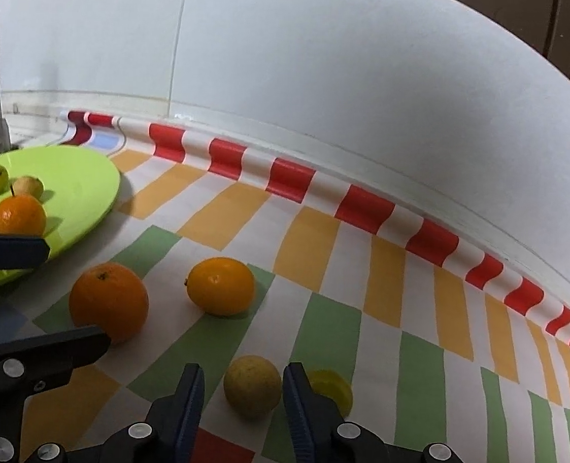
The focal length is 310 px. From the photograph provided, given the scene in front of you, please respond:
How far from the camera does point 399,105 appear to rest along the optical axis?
25.5 centimetres

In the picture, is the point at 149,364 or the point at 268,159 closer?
the point at 149,364

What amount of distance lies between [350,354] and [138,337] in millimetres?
120

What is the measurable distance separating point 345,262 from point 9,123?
1.820 ft

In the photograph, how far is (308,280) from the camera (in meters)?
0.216

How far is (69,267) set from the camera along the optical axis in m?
0.163

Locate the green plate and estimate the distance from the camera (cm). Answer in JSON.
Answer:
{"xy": [86, 182], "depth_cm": 22.6}

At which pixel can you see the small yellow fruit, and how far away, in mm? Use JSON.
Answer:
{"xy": [251, 386], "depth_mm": 119}

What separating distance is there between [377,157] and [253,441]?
0.257 meters

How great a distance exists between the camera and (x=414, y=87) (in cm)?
24.2

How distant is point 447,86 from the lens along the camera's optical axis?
9.10 inches

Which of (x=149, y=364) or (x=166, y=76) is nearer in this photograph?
(x=149, y=364)

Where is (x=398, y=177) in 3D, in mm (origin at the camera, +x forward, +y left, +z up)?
(287, -109, 55)

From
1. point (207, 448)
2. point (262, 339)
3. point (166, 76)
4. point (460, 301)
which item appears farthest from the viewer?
point (166, 76)

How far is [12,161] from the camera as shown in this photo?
231 millimetres

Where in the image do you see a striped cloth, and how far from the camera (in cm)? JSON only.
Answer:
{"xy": [340, 324], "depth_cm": 19.0}

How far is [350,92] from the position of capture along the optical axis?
262 millimetres

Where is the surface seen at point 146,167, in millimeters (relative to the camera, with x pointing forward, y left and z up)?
(295, 138, 70)

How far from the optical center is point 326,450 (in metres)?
0.060

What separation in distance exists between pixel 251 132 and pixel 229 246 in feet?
0.455
